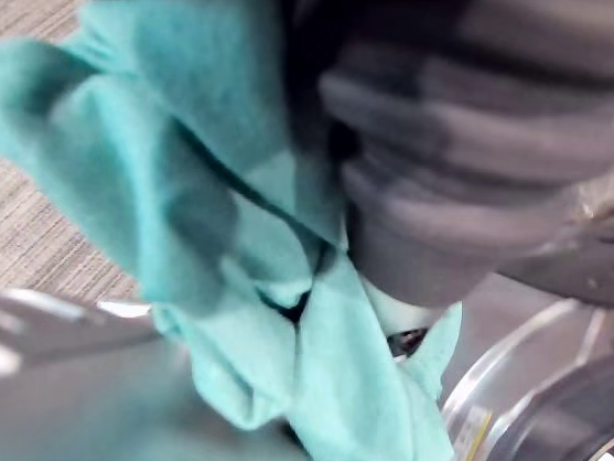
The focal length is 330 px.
Question: Depth comparison between the spot at (x=462, y=276) and the spot at (x=496, y=457): which is farther?
Answer: I'd go with the spot at (x=496, y=457).

Question: Distance between the spot at (x=496, y=457) and the spot at (x=230, y=321) please
[centimetres] Round it.
Answer: Looks like 34 centimeters.

Question: Find the real distance, not the image one, between the spot at (x=462, y=276) and the spot at (x=71, y=370). [centimetres] Round it.
Answer: Roughly 15 centimeters.

Question: Verify: the spot at (x=243, y=139) has smaller depth from the camera than the spot at (x=41, y=396).
Answer: Yes

Question: How much farther away does the spot at (x=71, y=370) sit than the spot at (x=206, y=108) (centimetres)? Round it.
Answer: The spot at (x=71, y=370) is 7 centimeters farther back.

Question: Can you measure the spot at (x=41, y=396) to the spot at (x=243, y=139) (centimetres)? Round it.
Answer: Roughly 14 centimeters.

